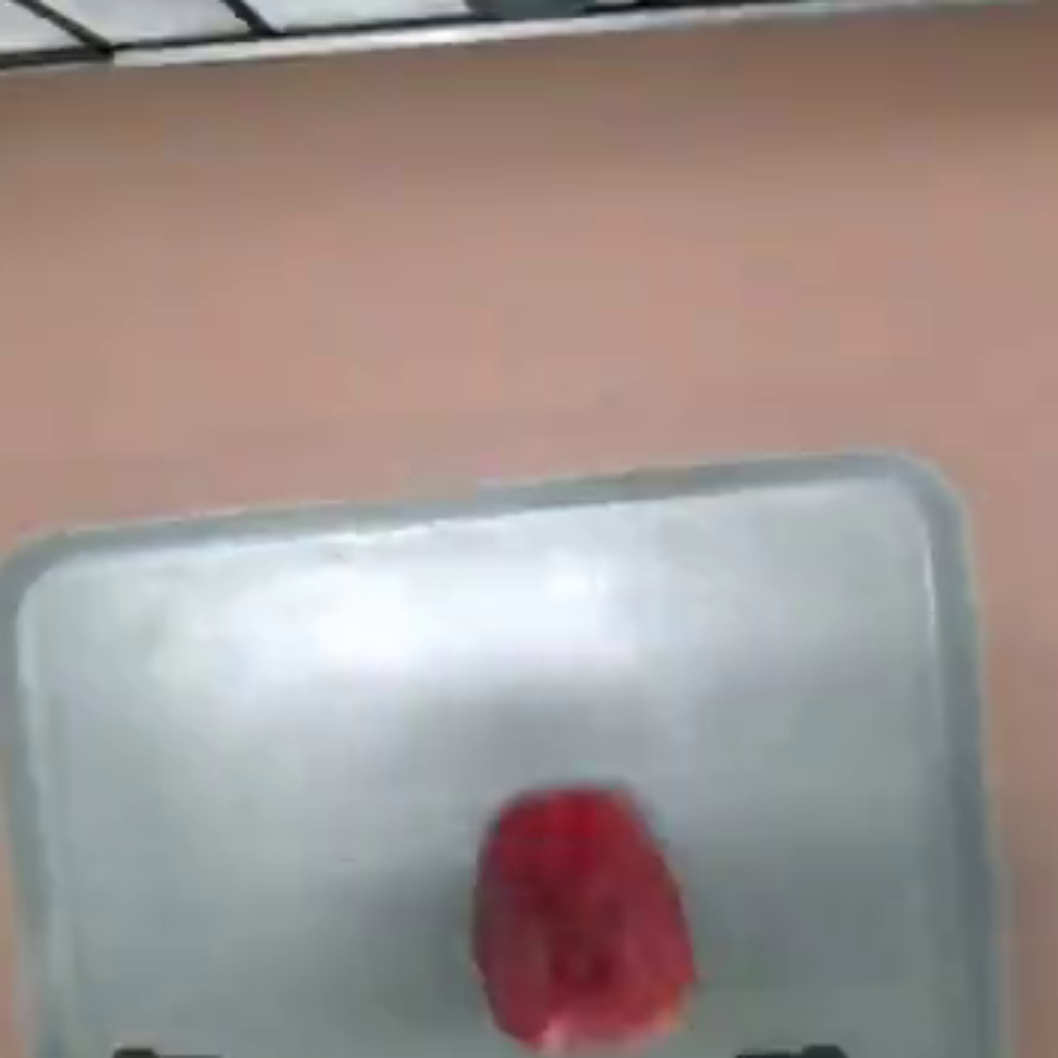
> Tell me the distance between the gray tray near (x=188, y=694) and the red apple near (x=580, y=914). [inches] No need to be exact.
Approx. 6 inches
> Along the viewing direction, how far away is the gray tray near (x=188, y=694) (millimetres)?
Approx. 416 millimetres
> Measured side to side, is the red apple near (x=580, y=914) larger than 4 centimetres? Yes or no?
Yes
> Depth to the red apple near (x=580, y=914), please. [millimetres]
Approx. 361 millimetres
